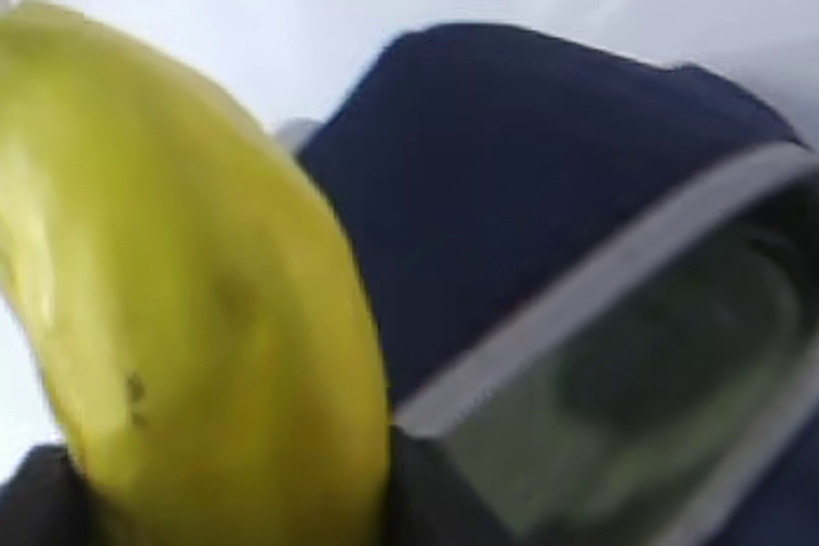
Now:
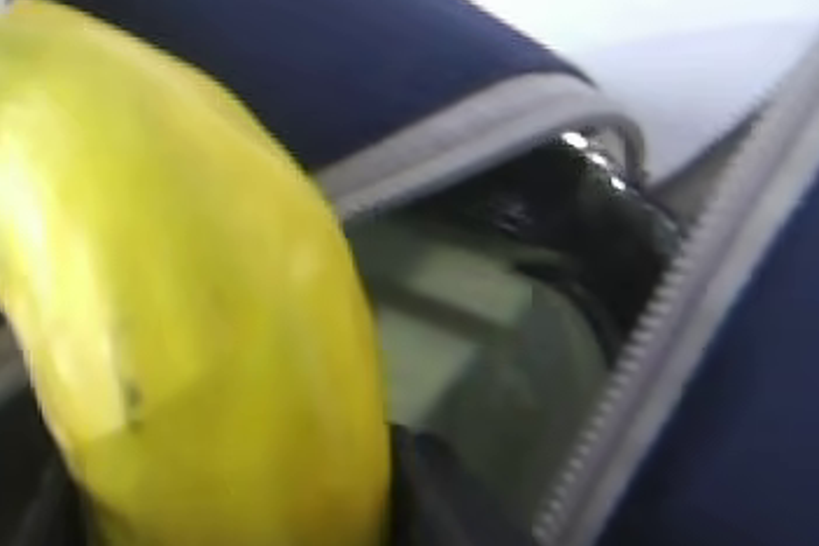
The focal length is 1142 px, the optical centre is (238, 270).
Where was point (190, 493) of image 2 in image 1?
moved
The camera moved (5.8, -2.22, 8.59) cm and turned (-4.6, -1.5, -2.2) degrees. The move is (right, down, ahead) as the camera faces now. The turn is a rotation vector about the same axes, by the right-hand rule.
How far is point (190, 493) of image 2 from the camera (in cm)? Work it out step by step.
Match in image 1: it moved, so can't triangulate
Depth by eye ≈ 9.5 cm
